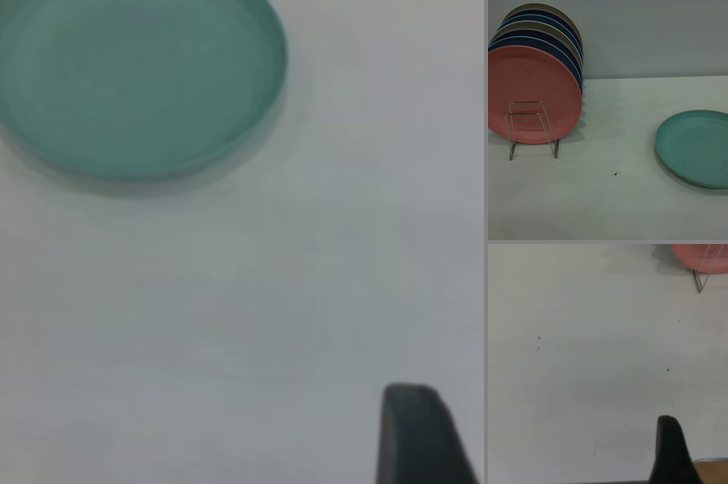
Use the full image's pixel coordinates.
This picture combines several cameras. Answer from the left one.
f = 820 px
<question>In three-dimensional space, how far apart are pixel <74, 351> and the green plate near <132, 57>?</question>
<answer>Around 216 mm</answer>
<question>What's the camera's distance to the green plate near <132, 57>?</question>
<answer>Around 557 mm</answer>
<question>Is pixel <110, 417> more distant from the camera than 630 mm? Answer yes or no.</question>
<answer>No</answer>
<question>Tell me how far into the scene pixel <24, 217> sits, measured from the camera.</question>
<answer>Around 493 mm</answer>
